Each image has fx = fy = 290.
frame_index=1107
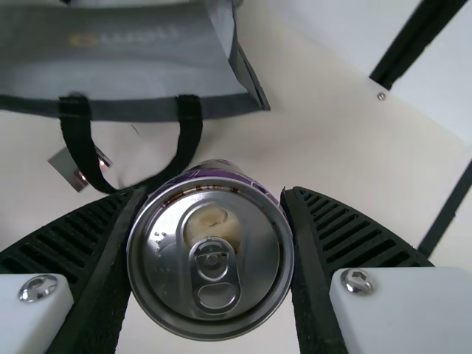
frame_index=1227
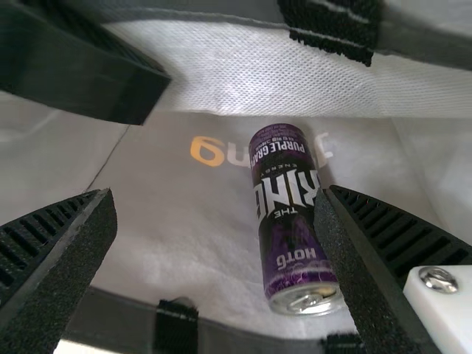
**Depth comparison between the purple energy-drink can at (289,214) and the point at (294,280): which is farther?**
purple energy-drink can at (289,214)

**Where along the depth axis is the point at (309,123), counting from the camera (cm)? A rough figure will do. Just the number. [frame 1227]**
31

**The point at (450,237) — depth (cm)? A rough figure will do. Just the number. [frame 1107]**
39

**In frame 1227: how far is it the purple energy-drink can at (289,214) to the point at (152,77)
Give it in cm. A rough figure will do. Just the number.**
14

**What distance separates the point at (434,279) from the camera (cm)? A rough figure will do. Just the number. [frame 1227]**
6

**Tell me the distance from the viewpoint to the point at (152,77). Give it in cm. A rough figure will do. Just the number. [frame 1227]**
10

